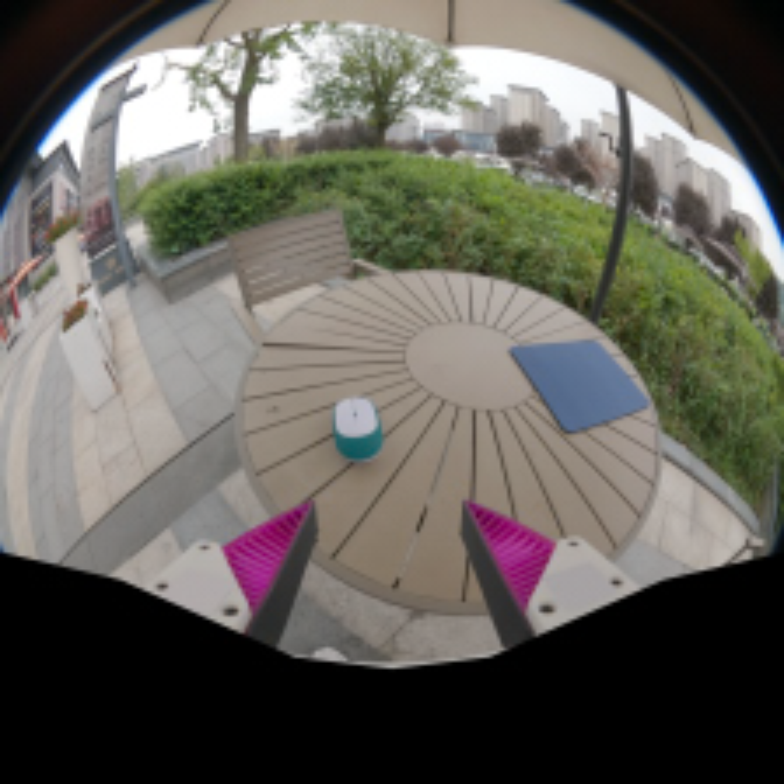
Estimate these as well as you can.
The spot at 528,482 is 0.0 centimetres above the table.
